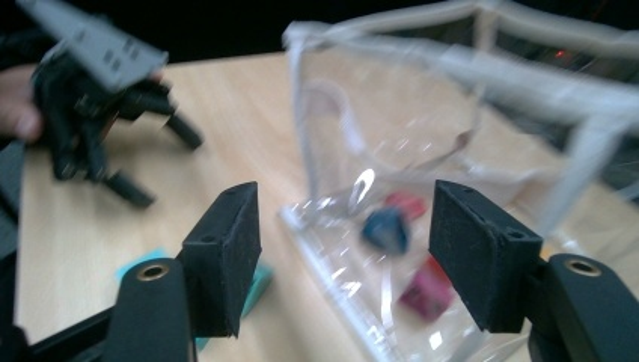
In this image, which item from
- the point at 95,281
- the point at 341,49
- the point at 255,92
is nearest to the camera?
the point at 341,49

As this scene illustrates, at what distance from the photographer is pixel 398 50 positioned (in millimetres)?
173

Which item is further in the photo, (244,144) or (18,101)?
(244,144)

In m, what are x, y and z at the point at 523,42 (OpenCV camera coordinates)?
(0.150, -0.102, 0.239)

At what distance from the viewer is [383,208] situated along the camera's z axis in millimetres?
298

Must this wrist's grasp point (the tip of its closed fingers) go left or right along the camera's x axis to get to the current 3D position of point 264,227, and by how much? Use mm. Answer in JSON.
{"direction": "left", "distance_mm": 58}

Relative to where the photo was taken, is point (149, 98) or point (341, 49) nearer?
point (341, 49)

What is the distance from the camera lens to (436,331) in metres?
0.252

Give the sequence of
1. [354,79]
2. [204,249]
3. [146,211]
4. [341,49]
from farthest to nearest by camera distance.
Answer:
[354,79], [146,211], [341,49], [204,249]

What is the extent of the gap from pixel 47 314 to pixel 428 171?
36.5 cm

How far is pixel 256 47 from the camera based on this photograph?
1448mm

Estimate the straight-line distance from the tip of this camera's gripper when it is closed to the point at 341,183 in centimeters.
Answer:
23.3

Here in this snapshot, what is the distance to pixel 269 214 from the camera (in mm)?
309

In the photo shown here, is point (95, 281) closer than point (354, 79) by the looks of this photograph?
Yes

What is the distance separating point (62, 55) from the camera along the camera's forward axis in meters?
0.236

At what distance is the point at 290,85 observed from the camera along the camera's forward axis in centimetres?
48.1

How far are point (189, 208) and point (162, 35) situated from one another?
1242 millimetres

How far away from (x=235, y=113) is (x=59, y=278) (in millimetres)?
250

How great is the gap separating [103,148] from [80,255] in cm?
8.7

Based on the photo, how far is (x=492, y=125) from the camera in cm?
47.1

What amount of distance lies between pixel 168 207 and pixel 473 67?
27.0 cm

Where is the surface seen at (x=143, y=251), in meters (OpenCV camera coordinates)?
(-0.143, 0.057, 0.266)

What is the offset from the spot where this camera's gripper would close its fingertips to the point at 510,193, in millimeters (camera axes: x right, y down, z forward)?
(74, -1, 29)

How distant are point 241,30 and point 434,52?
4.572 feet

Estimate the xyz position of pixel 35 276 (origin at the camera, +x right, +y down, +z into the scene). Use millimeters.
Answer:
(-210, 71, 241)

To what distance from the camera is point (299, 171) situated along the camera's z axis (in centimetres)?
35.6

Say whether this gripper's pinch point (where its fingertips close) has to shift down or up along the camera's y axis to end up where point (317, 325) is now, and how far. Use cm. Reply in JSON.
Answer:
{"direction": "down", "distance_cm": 10.1}
